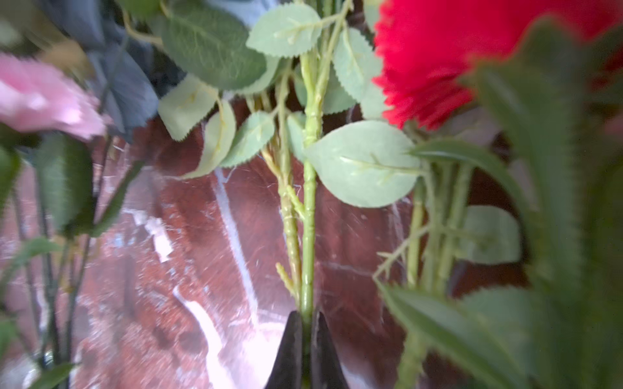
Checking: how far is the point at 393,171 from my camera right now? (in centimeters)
About 7.9 centimeters from the camera.

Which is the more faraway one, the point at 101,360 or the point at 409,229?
The farther one is the point at 101,360.

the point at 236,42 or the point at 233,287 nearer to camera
The closer one is the point at 236,42.

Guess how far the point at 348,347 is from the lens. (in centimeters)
Roughly 10.7 centimeters from the viewpoint.

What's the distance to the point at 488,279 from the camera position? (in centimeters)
It's 9.7 centimeters away.

